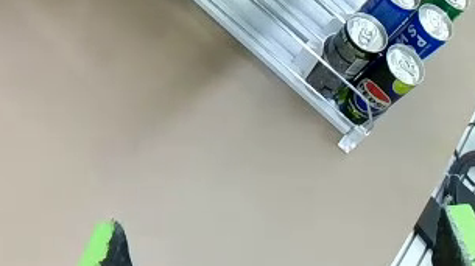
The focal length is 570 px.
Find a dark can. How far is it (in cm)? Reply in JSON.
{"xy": [358, 42], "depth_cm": 60.2}
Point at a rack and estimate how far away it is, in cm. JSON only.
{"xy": [279, 7], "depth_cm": 75.1}
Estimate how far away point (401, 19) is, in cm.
64.6
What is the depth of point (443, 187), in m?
0.881
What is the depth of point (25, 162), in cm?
53.3
